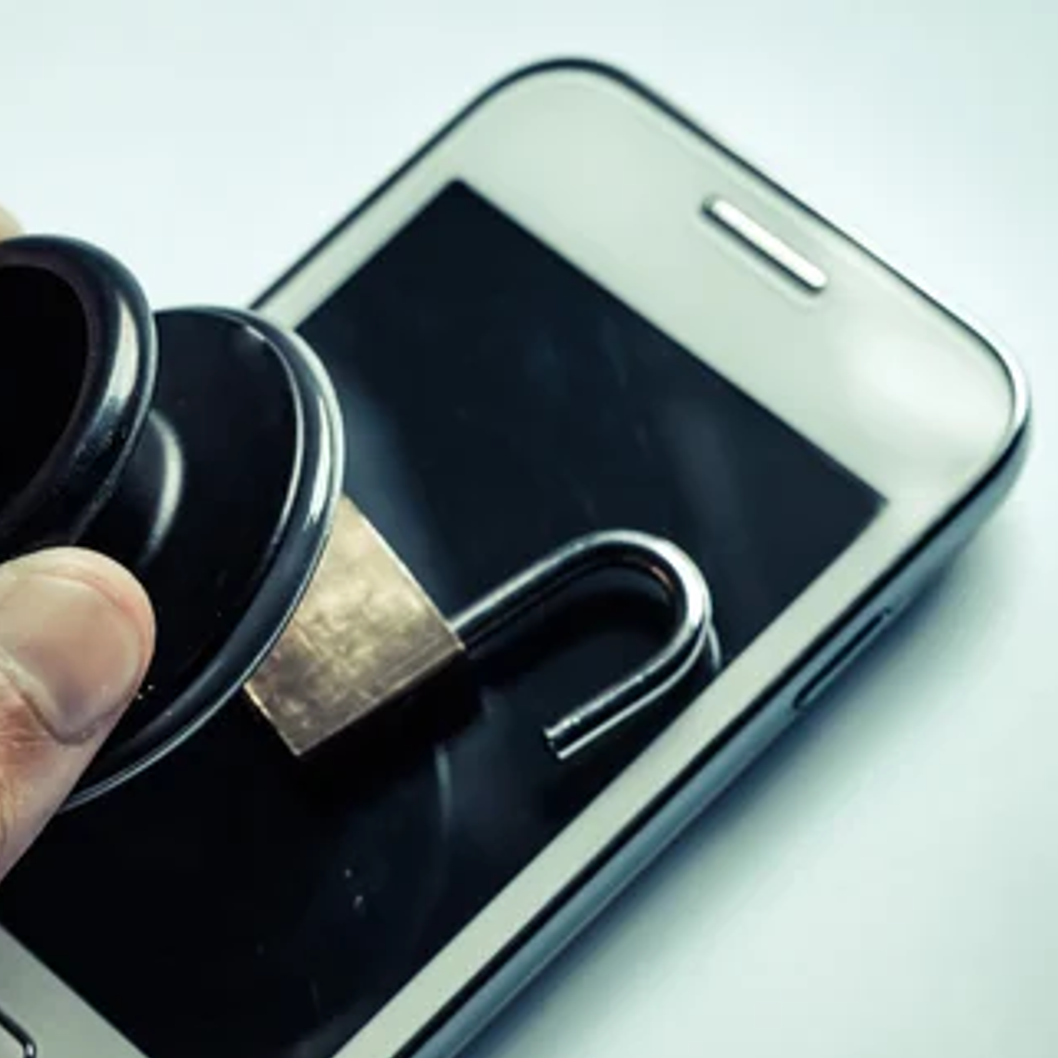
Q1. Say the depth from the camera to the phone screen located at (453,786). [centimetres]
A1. 28.6

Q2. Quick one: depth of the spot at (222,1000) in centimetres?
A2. 28.0

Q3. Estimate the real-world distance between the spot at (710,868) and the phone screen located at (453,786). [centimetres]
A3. 2.4

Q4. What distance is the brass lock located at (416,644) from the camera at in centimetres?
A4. 28.3

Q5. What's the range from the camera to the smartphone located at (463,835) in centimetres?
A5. 28.3

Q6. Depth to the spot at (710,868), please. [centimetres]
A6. 28.6

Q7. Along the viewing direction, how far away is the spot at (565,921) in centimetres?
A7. 27.9

